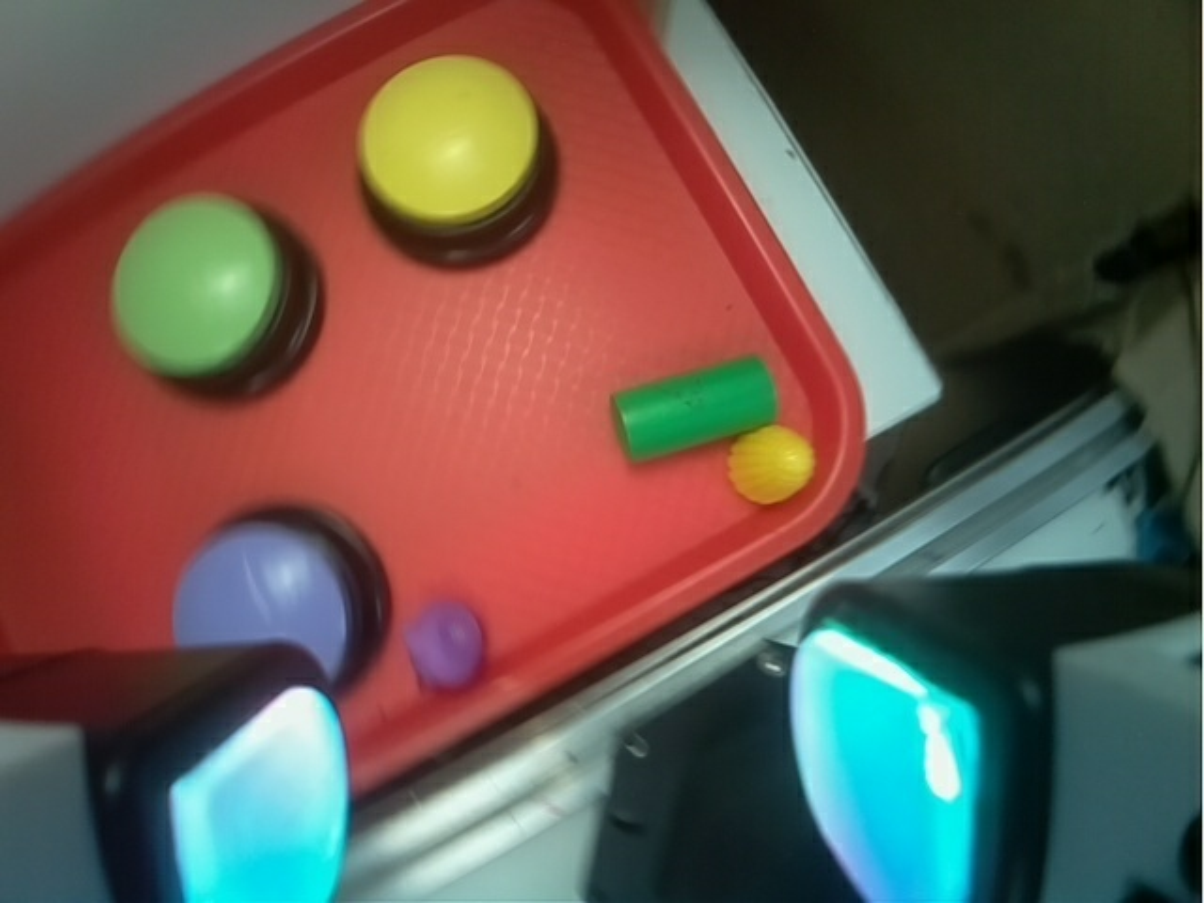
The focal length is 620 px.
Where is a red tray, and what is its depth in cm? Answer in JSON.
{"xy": [444, 414], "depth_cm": 27.3}
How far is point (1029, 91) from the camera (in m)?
0.235
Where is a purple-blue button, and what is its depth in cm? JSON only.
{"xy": [266, 582], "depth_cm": 24.1}
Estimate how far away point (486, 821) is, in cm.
25.3
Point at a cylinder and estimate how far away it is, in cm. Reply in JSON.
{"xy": [683, 412], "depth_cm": 24.7}
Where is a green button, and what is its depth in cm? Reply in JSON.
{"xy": [198, 268], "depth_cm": 25.1}
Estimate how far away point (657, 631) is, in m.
0.258
